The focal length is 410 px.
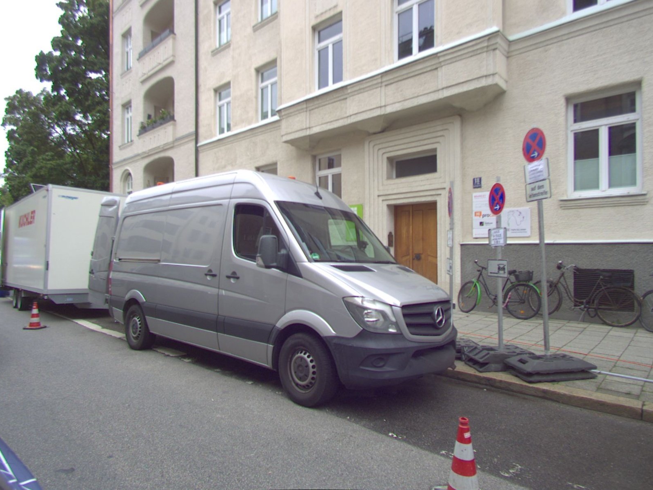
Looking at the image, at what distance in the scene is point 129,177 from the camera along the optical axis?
23.2m

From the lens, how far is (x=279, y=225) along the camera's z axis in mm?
4342

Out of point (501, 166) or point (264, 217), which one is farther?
point (501, 166)

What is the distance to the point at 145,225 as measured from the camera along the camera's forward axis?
636 centimetres

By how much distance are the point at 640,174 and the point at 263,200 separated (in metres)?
7.12

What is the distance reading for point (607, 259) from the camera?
768cm

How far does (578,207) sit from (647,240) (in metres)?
1.22

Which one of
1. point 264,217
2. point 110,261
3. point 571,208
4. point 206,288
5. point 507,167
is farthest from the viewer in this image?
point 507,167

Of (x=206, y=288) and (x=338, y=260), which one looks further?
(x=206, y=288)

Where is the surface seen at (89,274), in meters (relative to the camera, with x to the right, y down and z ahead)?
(-4.54, 0.55, 7.67)

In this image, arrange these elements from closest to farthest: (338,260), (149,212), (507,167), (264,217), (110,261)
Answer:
1. (338,260)
2. (264,217)
3. (149,212)
4. (110,261)
5. (507,167)

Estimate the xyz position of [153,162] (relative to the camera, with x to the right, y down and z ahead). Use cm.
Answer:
(-894, -413, 2079)

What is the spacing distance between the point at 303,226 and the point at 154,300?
9.46ft

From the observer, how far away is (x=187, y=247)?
5.40 metres

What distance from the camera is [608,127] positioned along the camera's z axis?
7933mm

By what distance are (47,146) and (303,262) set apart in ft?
144

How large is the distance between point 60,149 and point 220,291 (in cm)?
3835

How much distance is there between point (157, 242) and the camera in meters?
5.97

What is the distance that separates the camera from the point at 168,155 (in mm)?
19392

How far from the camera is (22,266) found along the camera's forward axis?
10.1 m

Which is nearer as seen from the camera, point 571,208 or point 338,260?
point 338,260

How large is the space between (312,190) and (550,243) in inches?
222

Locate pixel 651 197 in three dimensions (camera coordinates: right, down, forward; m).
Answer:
(5.71, -0.82, 7.29)
